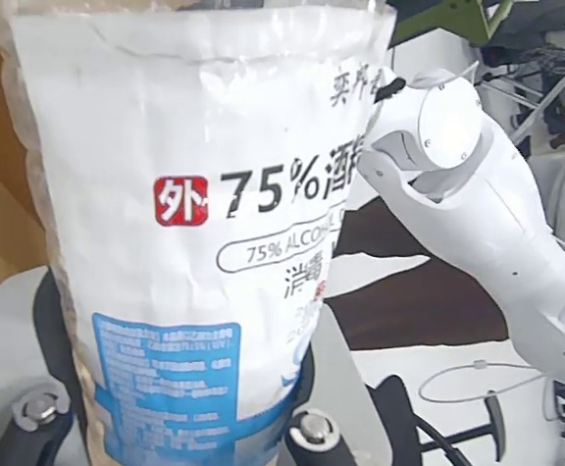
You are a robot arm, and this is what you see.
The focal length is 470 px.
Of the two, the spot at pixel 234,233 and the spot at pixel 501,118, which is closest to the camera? the spot at pixel 234,233
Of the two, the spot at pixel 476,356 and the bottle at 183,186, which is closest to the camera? the bottle at 183,186
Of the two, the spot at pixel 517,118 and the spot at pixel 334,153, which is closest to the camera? the spot at pixel 334,153
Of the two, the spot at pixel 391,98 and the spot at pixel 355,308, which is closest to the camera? the spot at pixel 391,98
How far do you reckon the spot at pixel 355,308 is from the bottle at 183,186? 105.9 centimetres
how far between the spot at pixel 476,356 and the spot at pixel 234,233 323.9 centimetres
